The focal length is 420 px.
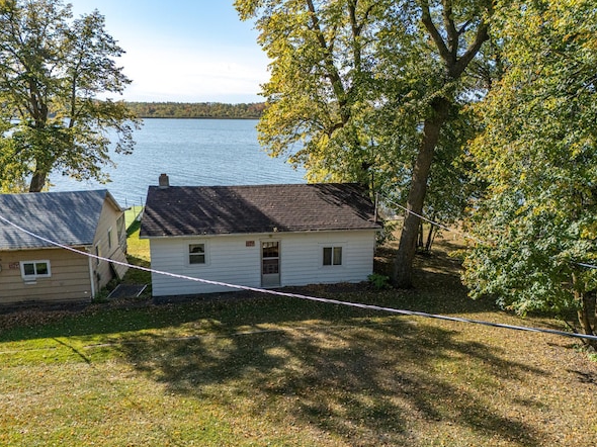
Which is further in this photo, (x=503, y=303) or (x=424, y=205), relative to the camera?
(x=424, y=205)

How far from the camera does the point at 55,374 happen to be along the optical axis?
33.3 ft

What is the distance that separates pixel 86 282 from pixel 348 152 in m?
12.3

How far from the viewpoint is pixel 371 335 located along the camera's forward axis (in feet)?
41.4

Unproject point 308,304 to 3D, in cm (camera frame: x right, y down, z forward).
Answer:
(35, 294, 1515)

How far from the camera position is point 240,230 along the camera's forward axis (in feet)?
53.1

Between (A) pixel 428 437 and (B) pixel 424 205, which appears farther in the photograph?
(B) pixel 424 205

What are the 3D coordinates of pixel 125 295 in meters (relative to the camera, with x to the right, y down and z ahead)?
(-6.73, 2.82, 16.43)

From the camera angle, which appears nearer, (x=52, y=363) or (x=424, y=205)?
(x=52, y=363)

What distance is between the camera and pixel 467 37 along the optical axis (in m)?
20.5

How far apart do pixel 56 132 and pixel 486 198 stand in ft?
71.7

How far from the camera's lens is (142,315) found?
14.2m

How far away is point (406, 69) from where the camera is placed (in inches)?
663

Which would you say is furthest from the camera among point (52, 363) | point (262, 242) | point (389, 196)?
point (389, 196)

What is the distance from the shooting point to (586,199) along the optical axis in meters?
9.63

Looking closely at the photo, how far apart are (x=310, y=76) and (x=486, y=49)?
7188 millimetres

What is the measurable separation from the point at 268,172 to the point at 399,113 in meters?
37.0

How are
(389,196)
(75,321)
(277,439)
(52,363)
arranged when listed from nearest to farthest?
(277,439), (52,363), (75,321), (389,196)

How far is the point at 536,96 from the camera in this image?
9748 mm

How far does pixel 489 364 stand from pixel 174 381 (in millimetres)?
7939

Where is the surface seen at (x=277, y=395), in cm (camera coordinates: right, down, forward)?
(-46, 382, 928)

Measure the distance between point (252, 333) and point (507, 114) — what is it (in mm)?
9271

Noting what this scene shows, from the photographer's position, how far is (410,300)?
52.1ft
